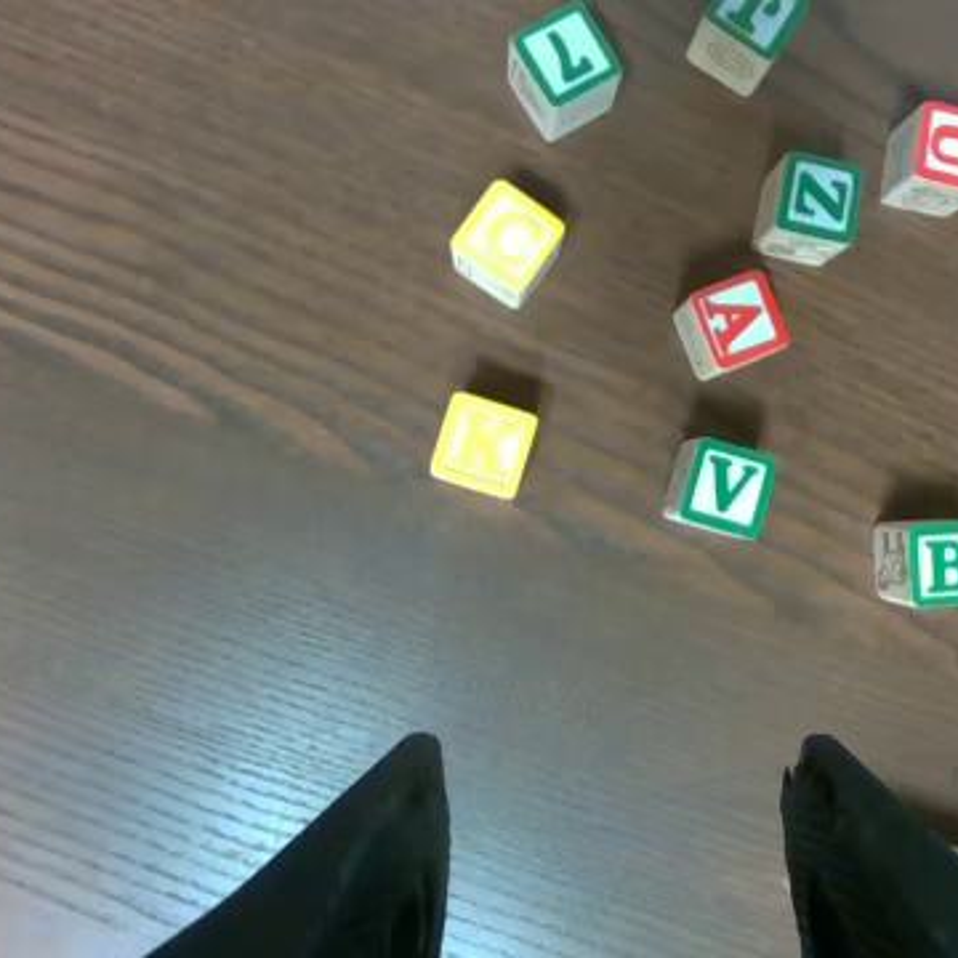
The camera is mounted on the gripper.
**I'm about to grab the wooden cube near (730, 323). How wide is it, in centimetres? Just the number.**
3.7

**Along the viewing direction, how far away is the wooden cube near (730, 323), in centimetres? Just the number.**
30.6

